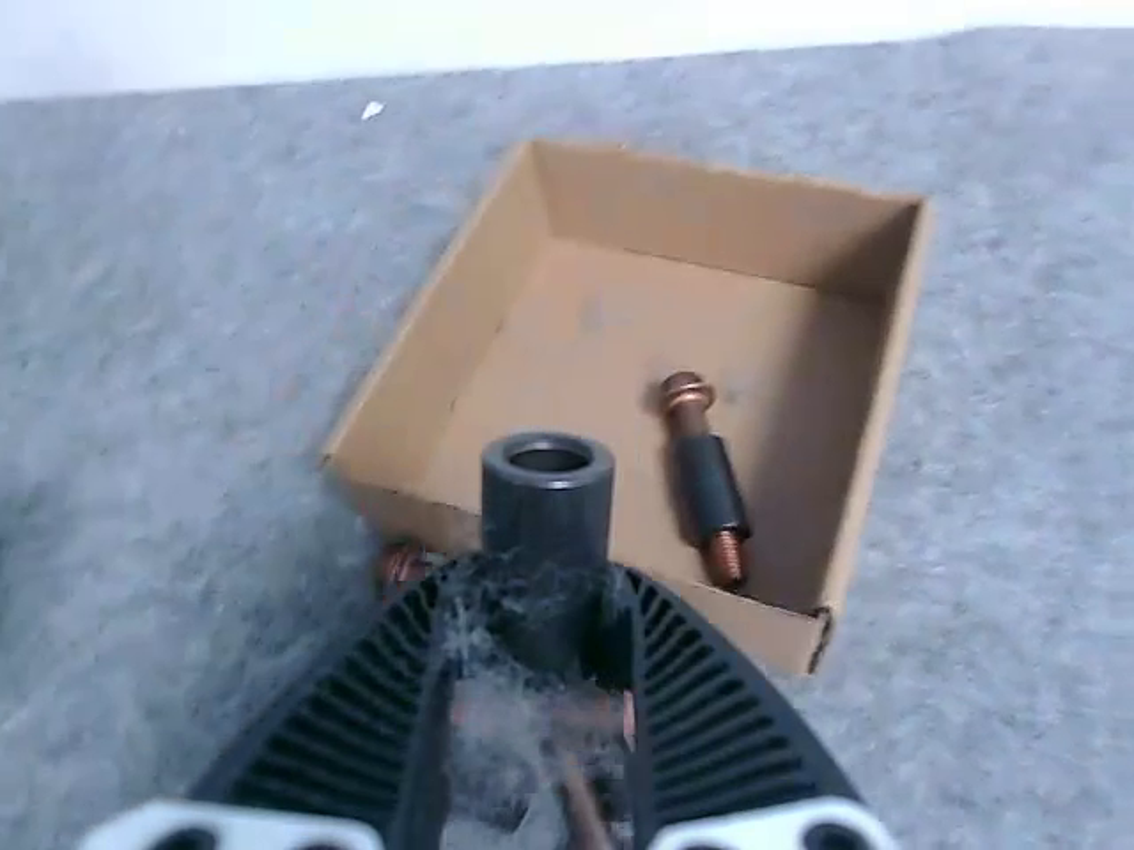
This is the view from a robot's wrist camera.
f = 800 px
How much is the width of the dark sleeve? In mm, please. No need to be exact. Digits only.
18

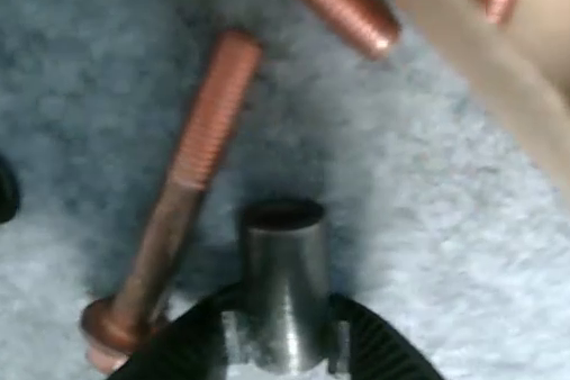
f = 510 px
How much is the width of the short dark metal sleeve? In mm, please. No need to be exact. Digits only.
18

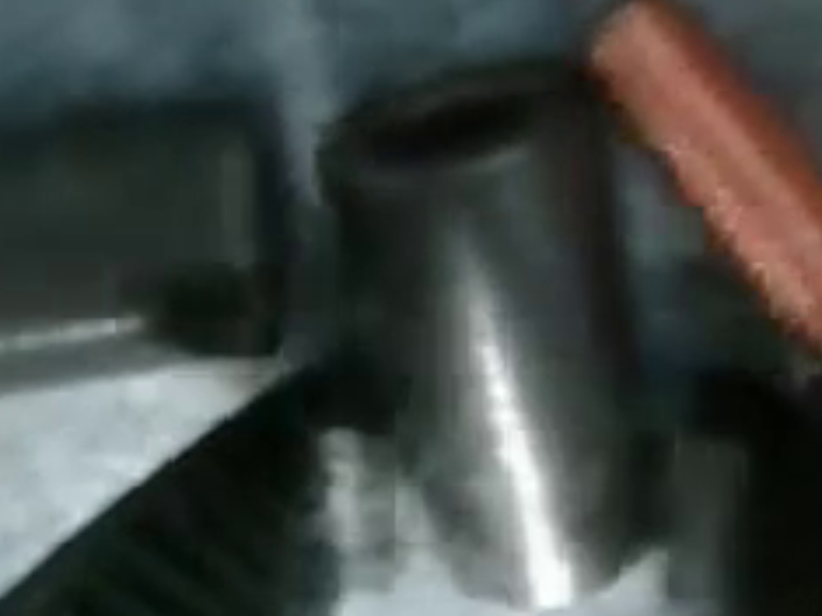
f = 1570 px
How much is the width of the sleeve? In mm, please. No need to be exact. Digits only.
16

